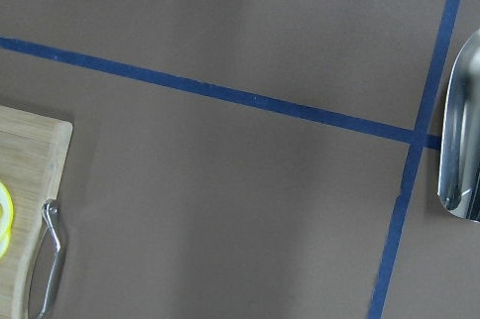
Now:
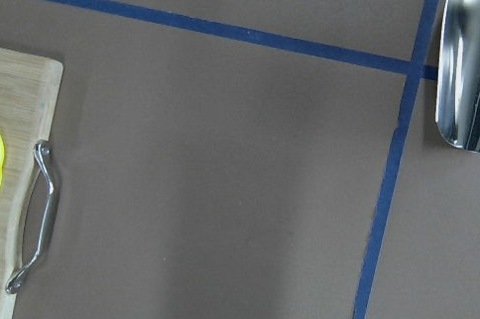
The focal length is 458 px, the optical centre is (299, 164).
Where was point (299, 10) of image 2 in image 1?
[304, 77]
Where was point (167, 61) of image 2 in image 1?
[174, 124]
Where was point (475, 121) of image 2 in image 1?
[477, 191]
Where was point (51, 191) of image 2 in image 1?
[57, 250]
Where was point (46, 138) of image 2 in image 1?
[54, 197]
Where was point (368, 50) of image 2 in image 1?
[372, 118]
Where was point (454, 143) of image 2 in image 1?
[456, 212]
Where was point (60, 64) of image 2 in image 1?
[70, 125]
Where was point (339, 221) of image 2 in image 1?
[341, 286]
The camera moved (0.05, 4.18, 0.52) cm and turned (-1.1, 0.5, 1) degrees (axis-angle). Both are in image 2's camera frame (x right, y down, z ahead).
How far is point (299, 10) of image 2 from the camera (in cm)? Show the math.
Match in image 1: (304, 77)
Lens distortion: small
Without the rotation = (304, 77) rotated by (1.1, -0.5, -1) degrees = (298, 68)
Shift in y = 68 − 10 = 58 px
Pixels from centre = 68 − 164 = -96 px
Depth = (focal length × move down − pixels from centre × move ahead) ÷ shift = (458 × 4.18 − (-96) × 0.52) ÷ 58 = (1914.44 − (-49.92)) ÷ 58 = 1964.36 ÷ 58 = 33.9 cm
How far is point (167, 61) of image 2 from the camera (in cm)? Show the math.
Match in image 1: (174, 124)
Lens distortion: small
Without the rotation = (174, 124) rotated by (1.1, -0.5, -1) degrees = (169, 117)
Shift in y = 117 − 61 = 56 px
Pixels from centre = 117 − 164 = -47 px
Depth = (focal length × move down − pixels from centre × move ahead) ÷ shift = (458 × 4.18 − (-47) × 0.52) ÷ 56 = (1914.44 − (-24.44)) ÷ 56 = 1938.88 ÷ 56 = 34.6 cm
